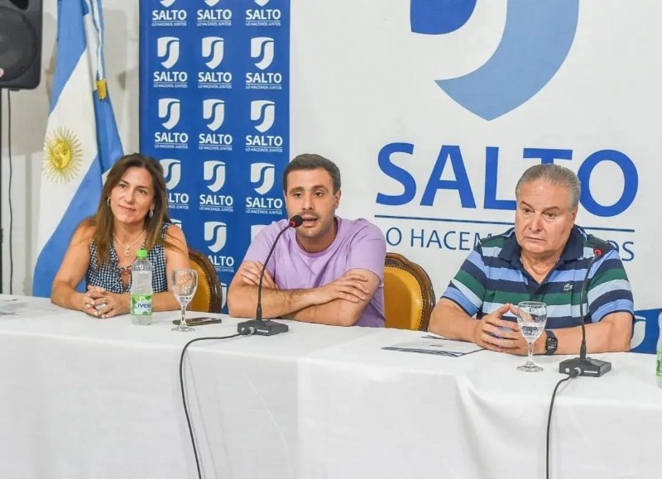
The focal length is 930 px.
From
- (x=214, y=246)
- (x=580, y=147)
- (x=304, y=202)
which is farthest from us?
(x=214, y=246)

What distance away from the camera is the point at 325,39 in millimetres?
4211

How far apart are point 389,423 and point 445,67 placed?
2.21 metres

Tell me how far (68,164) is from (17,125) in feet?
2.29

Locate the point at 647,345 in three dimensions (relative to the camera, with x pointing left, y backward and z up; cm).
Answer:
(-131, -385, -44)

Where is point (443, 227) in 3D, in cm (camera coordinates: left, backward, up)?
(-49, -408, 5)

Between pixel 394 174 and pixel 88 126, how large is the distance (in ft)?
4.76

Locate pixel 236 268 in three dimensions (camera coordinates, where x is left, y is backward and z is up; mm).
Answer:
(459, -4496, -140)

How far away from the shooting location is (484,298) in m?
2.84

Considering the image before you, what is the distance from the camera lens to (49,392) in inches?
101

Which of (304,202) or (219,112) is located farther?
(219,112)

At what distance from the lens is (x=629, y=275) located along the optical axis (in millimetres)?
3811

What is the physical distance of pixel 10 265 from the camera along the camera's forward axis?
4.95 m

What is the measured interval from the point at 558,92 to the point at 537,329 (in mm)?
1880

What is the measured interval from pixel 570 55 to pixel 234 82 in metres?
1.55

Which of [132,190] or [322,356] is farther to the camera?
[132,190]

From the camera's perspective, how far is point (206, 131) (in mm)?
4465

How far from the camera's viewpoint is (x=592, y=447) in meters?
1.99

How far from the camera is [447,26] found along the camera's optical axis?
400 cm

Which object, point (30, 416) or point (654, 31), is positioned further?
point (654, 31)

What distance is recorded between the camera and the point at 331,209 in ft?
10.5

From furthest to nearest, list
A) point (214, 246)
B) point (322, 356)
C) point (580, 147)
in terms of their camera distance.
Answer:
point (214, 246) > point (580, 147) > point (322, 356)

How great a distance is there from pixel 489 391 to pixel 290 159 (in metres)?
2.40
